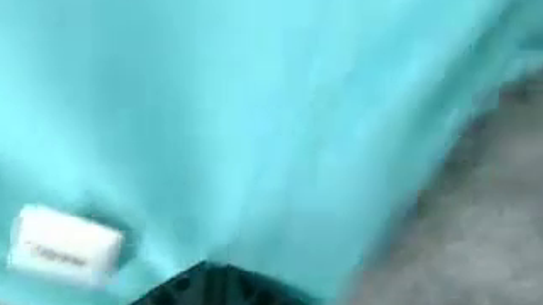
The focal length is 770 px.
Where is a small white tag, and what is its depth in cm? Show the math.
Pixel: (63, 243)
Edges: (10, 231), (125, 260)
Apparent size = √((125 - 10)² + (260 - 231)²) = 119 px
Actual size ≈ 2.6 cm
Distance = focal length × actual size / apparent size = 770 × 2.6 / 119 = 16.8 cm
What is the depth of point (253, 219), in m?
0.145
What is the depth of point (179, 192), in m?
0.148
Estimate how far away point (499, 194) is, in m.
0.132
